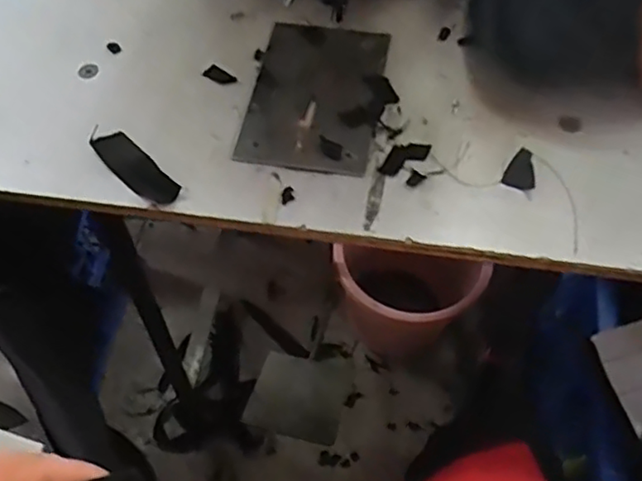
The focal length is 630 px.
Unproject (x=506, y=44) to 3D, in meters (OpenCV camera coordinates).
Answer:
(0.139, -0.147, 0.467)

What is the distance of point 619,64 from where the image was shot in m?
0.45

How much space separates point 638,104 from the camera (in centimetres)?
43.7

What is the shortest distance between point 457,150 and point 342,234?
0.10 meters

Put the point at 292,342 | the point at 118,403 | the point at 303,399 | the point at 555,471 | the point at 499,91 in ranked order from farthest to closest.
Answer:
the point at 292,342
the point at 118,403
the point at 303,399
the point at 555,471
the point at 499,91

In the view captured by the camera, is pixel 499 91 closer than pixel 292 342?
Yes

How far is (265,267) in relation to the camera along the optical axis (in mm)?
1107

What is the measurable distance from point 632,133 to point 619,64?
0.175 ft

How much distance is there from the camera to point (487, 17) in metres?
0.48

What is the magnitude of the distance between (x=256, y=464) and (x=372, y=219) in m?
0.69

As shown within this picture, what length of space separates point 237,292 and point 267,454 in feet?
0.92

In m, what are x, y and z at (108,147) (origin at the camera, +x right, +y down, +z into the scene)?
(-0.148, -0.065, 0.436)

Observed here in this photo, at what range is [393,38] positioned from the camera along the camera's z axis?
19.35 inches

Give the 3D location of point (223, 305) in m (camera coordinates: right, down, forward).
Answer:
(-0.172, 0.115, 1.104)

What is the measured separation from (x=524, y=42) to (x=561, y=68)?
0.109ft

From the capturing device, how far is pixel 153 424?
1.03 metres

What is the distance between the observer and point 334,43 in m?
0.48

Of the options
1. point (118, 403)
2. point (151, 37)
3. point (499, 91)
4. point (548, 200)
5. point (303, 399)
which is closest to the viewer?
point (548, 200)

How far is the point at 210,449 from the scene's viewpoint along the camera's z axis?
99.0cm

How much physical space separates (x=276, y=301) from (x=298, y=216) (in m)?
0.73

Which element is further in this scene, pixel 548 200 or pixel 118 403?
pixel 118 403

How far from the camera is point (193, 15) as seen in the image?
0.52 meters

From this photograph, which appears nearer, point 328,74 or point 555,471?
point 328,74
